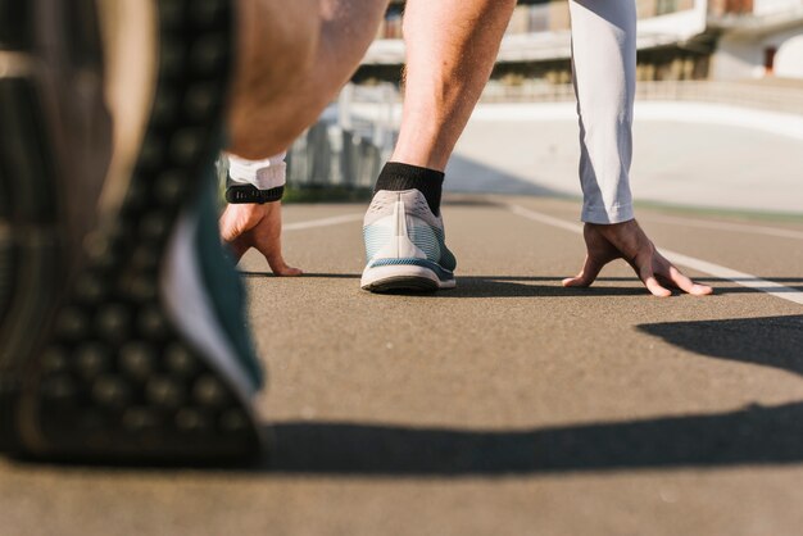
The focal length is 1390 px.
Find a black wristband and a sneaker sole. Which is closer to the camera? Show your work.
Black wristband: at (253, 194), depth ≈ 167.7 cm
Sneaker sole: at (403, 280), depth ≈ 148.9 cm
Compare the depths: 148.9 < 167.7
Answer: sneaker sole
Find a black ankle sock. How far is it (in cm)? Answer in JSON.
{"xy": [412, 181], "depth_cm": 154.7}
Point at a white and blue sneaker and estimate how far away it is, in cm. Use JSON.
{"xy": [405, 245], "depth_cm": 150.0}
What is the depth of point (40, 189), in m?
0.880
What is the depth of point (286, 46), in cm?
100.4
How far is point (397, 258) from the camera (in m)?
1.491
